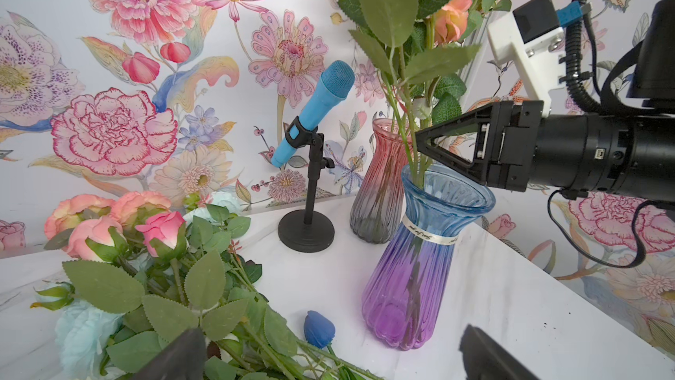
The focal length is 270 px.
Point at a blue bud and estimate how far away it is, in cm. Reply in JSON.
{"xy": [318, 327], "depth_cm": 32.8}
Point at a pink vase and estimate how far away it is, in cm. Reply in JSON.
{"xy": [375, 210], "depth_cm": 51.1}
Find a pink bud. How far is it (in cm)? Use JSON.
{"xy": [174, 51], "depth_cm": 39.6}
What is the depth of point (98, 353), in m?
0.228
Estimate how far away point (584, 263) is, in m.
0.556
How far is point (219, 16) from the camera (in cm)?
40.4
